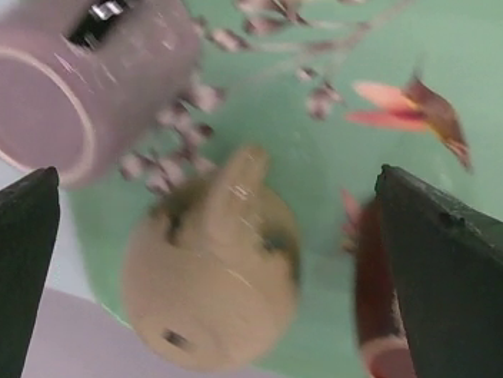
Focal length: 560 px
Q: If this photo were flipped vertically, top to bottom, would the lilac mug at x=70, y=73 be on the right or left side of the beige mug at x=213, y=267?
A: Left
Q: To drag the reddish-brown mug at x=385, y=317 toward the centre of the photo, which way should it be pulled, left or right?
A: Left
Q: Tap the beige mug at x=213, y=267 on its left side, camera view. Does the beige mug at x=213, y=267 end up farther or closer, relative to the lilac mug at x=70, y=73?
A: Farther
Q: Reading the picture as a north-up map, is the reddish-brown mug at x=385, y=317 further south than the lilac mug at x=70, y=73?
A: Yes
